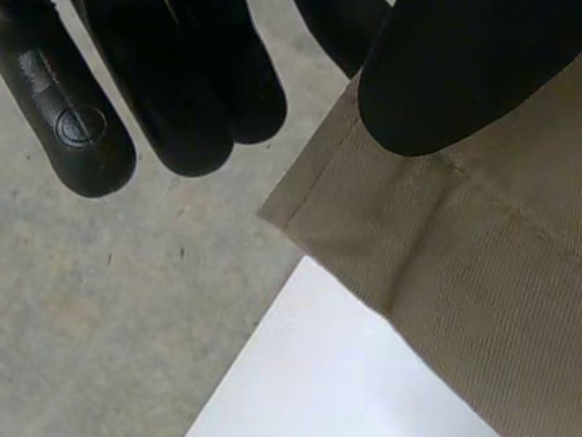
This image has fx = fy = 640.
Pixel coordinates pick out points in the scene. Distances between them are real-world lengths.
Distance between the spot at pixel (79, 366) and the spot at pixel (142, 403) please
My estimate is 70 millimeters.
Can you estimate how far the spot at pixel (18, 225) is from the spot at pixel (346, 411)?
Close to 335 millimeters.
At what distance from the camera does the spot at pixel (79, 366) appear?
The depth is 584 millimeters.
What depth would a depth sensor at the camera report for the spot at pixel (251, 181)?
Depth: 603 millimeters.
